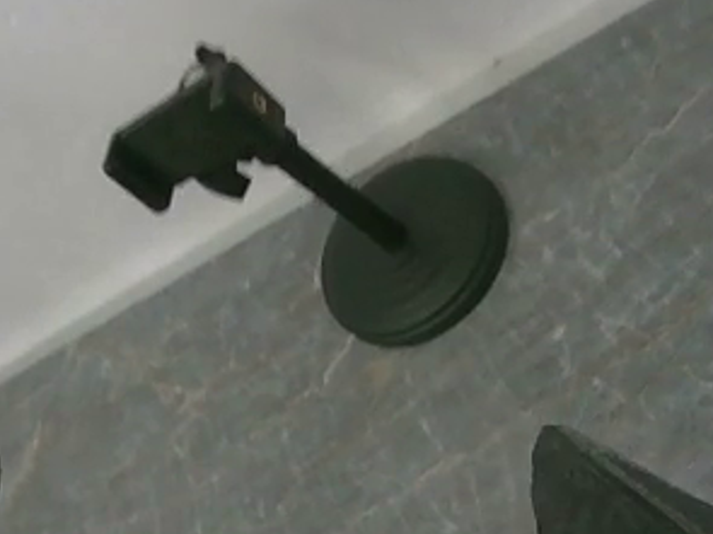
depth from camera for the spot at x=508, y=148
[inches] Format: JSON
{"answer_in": 20.7}
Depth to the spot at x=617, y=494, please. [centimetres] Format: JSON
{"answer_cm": 11.5}
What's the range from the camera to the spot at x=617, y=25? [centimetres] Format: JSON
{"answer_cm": 51.7}
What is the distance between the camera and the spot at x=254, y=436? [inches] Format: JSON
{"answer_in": 21.3}
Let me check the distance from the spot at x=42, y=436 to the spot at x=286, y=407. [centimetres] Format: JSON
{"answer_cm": 23.1}
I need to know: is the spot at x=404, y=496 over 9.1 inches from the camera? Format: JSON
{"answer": true}
